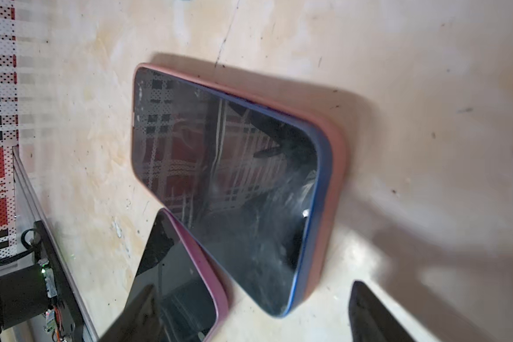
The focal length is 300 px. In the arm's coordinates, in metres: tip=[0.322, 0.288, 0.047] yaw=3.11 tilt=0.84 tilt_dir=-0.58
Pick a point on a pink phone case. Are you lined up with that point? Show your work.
Pink phone case: at (322, 239)
Spot straight below the gripper: (282, 280)
Error right in the picture ≈ 0.010 m
Error up in the picture ≈ 0.013 m
Picture right, in the arm's axes = (cos(yaw), sin(yaw)) = (cos(3.11), sin(3.11)) = (-1.000, 0.032)
Picture up, in the arm's axes = (-sin(yaw), cos(yaw)) = (-0.032, -1.000)
Move = error right · picture right + error up · picture up = 0.010 · (-1.000, 0.032) + 0.013 · (-0.032, -1.000) = (-0.010, -0.013) m
Target = tip + move = (0.322, 0.288) + (-0.010, -0.013) = (0.312, 0.275) m
Length of the move = √((-0.010)² + (-0.013)²) = 0.016 m
Lined up (within 0.02 m)? 0.016 < 0.02, so yes
